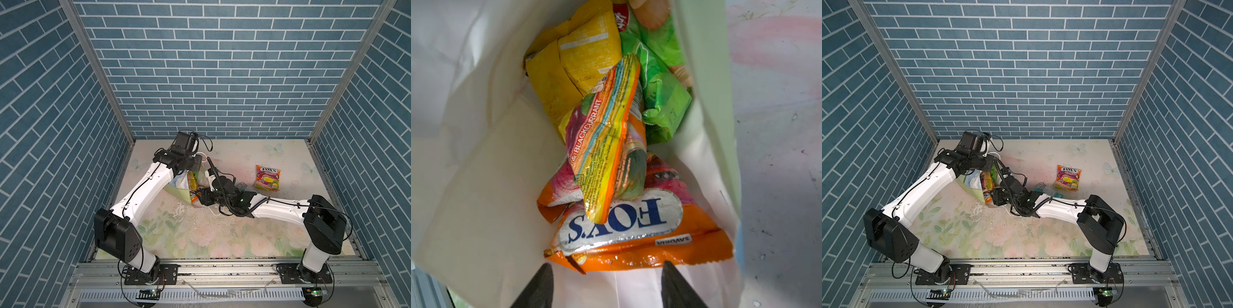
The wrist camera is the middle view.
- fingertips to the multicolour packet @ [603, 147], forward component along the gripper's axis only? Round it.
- Roughly 2in ahead of the tips.
